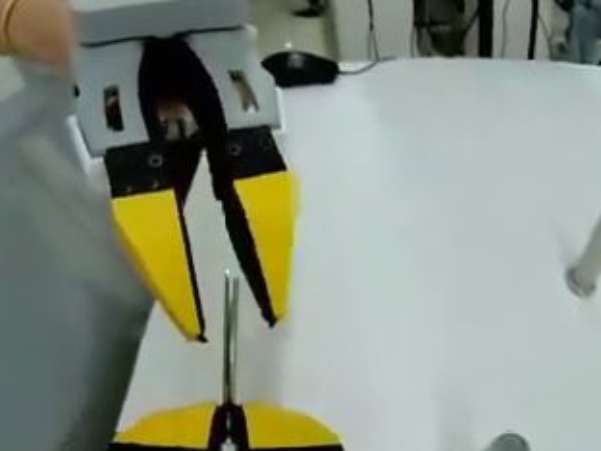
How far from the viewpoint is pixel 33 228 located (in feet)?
0.789

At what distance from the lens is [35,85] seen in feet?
0.790

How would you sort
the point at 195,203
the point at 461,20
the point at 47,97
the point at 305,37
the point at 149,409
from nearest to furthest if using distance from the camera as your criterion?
the point at 149,409, the point at 47,97, the point at 195,203, the point at 461,20, the point at 305,37

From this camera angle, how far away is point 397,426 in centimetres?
19.2

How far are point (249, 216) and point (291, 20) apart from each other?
350.3 centimetres

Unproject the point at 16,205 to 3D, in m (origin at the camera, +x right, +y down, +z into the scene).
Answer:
(-0.191, -0.014, 0.228)

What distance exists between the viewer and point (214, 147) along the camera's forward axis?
0.480ft

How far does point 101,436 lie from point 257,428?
232 millimetres

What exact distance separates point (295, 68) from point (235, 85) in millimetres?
356

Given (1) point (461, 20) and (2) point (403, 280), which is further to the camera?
(1) point (461, 20)

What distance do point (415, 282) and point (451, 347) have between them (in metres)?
0.053

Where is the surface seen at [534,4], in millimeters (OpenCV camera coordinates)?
(1127, -970, 1441)

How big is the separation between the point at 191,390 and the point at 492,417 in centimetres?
17.1

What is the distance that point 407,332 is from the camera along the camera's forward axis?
0.767 ft

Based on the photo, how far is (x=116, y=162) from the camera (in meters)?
0.122

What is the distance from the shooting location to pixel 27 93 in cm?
23.4

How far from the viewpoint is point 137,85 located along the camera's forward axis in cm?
14.0

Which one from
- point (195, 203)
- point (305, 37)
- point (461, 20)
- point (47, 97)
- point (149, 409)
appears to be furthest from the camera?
point (305, 37)

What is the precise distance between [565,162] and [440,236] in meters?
0.180

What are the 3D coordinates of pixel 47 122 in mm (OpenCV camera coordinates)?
(-184, -78, 253)

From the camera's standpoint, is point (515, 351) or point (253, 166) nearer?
point (253, 166)

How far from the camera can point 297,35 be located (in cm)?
284.1

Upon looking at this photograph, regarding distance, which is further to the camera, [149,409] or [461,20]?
[461,20]
